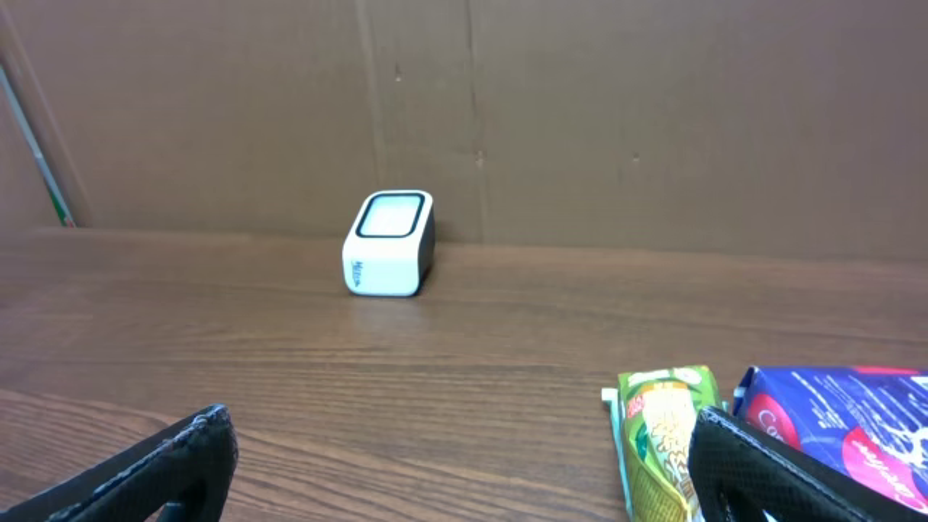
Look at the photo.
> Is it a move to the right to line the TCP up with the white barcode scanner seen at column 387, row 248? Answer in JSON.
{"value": false}
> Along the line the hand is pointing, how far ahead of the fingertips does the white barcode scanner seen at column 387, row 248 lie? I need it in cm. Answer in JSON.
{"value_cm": 40.9}
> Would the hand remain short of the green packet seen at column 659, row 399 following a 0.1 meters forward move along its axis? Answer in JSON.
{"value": true}
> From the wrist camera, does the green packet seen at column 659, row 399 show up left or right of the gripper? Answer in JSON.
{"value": "right"}
